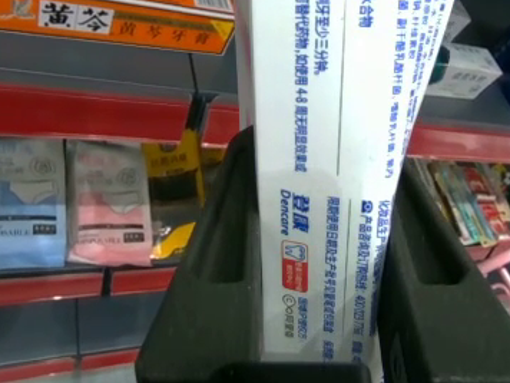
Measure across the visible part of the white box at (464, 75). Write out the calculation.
Real span ≈ 6.0 cm
Opposite edges: (462, 98), (467, 47)
Apparent span = √((467 - 462)² + (98 - 47)²) = 51 px
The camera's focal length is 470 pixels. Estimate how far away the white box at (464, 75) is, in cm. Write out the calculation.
Distance from the camera = focal length · real span / apparent span = 470 · 6.0 / 51 = 55.3 cm
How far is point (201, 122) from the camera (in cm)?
39.0
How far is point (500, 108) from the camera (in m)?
0.59
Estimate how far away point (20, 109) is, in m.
0.33
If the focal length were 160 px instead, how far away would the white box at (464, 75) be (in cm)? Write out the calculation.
Distance from the camera = focal length · real span / apparent span = 160 · 6.0 / 51 = 18.8 cm
